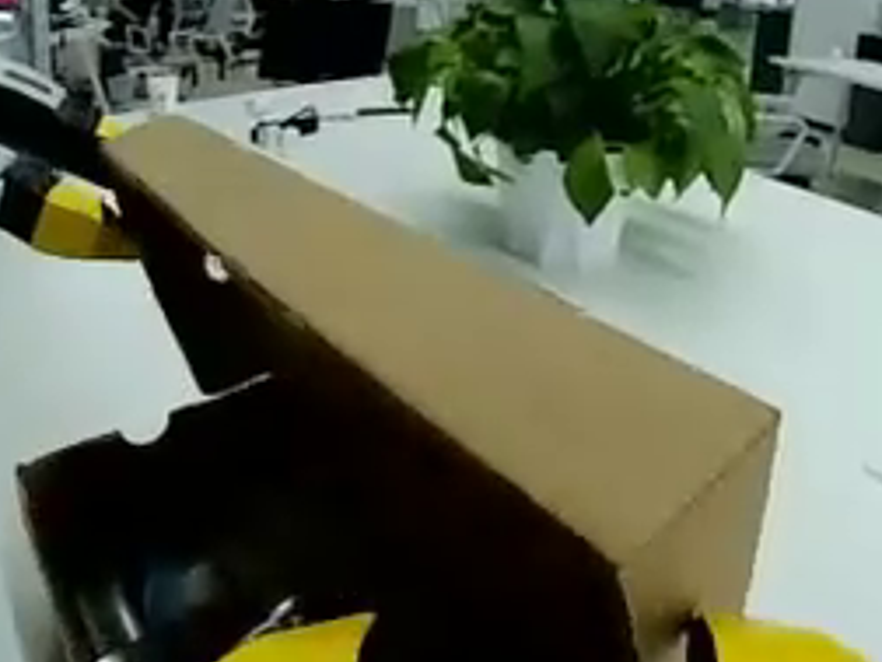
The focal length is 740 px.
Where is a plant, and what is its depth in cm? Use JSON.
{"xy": [617, 85], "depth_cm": 65.2}
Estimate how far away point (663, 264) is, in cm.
80.4
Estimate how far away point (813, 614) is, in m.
0.360
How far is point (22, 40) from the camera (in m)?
1.681
